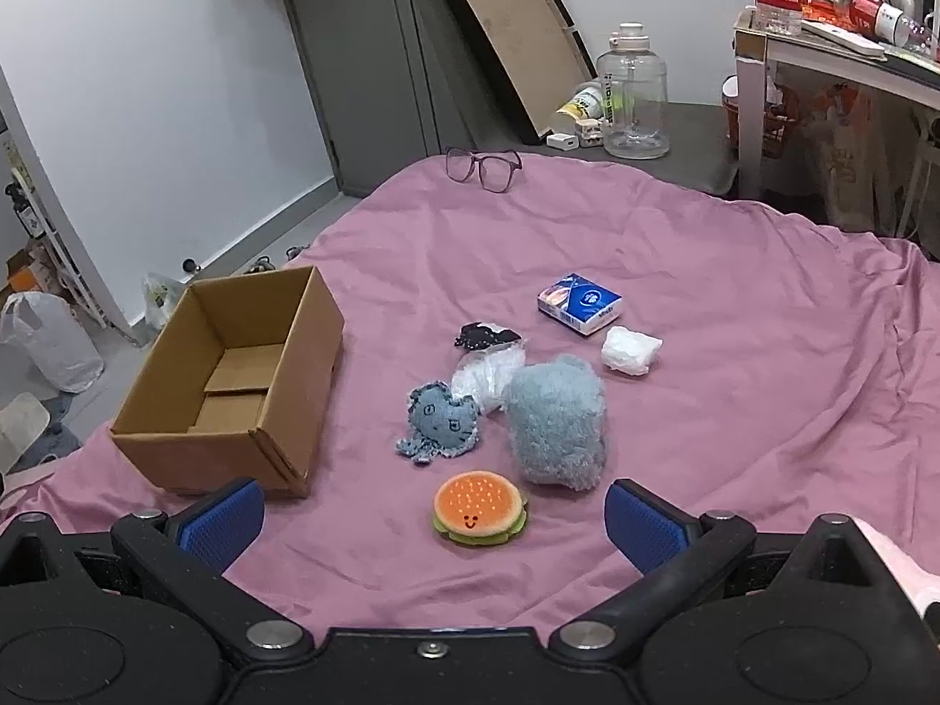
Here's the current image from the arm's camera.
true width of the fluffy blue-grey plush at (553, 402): 2.5 in.
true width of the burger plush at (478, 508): 2.5 in.
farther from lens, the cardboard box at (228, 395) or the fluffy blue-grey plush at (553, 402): The cardboard box.
